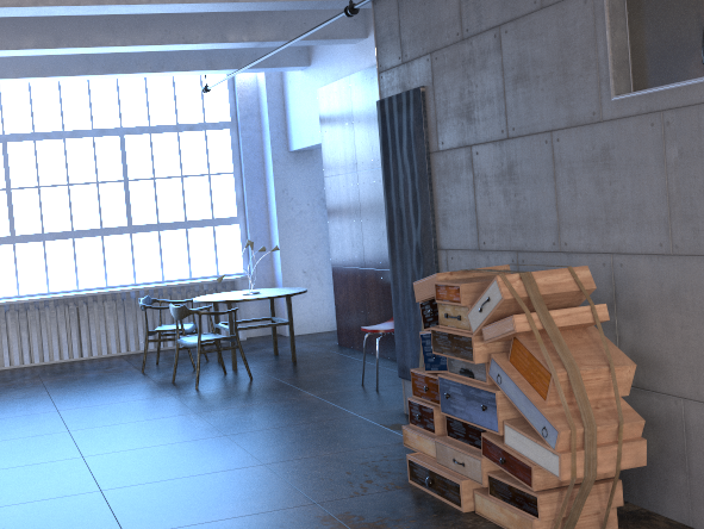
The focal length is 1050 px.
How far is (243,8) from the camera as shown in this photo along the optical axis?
9016 mm

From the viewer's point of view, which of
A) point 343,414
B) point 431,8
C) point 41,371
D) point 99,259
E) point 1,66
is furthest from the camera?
point 99,259

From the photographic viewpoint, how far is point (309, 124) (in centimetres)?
1335

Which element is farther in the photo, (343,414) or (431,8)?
(343,414)

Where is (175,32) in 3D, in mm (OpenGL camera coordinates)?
(-1781, 2337, -10528)

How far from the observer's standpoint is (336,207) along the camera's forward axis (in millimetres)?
12597

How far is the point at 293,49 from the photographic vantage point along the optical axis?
1301 cm

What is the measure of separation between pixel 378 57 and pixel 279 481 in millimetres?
3497

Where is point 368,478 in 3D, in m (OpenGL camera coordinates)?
(0.10, -1.33, -6.60)

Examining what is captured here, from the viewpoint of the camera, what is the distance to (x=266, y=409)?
361 inches

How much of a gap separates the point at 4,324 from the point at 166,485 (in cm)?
719

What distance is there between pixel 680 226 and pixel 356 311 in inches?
291

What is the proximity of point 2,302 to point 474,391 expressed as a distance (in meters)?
9.09

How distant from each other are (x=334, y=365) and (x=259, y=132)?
442cm

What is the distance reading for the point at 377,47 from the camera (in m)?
8.34

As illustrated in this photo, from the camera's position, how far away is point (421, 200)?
774 cm

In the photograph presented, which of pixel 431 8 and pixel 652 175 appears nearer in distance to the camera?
pixel 652 175

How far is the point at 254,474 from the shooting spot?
6.90m

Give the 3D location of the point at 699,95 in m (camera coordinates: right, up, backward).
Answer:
(1.58, 0.77, -4.87)

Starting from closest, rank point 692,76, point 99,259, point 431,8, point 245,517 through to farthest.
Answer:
point 692,76, point 245,517, point 431,8, point 99,259

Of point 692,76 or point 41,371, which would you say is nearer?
point 692,76

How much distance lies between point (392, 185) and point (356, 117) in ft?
11.9

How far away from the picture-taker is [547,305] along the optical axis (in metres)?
5.37
